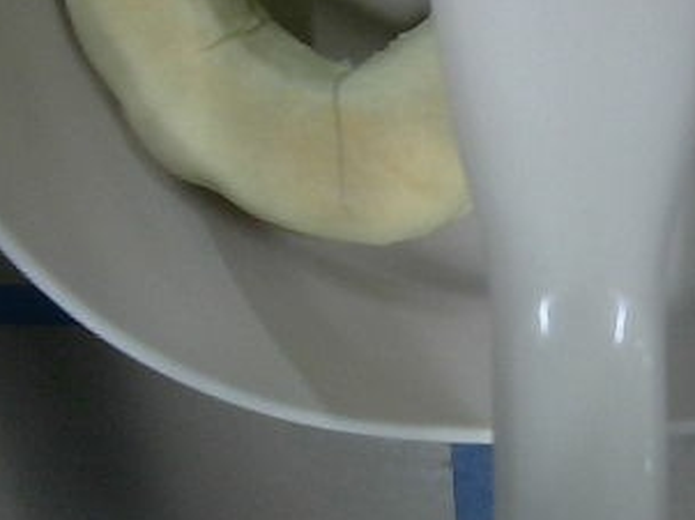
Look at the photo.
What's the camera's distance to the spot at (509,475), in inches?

Around 5.2 in.

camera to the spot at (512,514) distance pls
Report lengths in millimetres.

The depth is 132 mm.

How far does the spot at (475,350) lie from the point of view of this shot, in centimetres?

19.8 cm, roughly.

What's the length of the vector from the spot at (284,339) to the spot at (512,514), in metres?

Looks like 0.072 m.

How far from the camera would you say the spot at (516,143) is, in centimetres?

That's 12.8 cm.

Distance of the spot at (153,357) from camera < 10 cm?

no

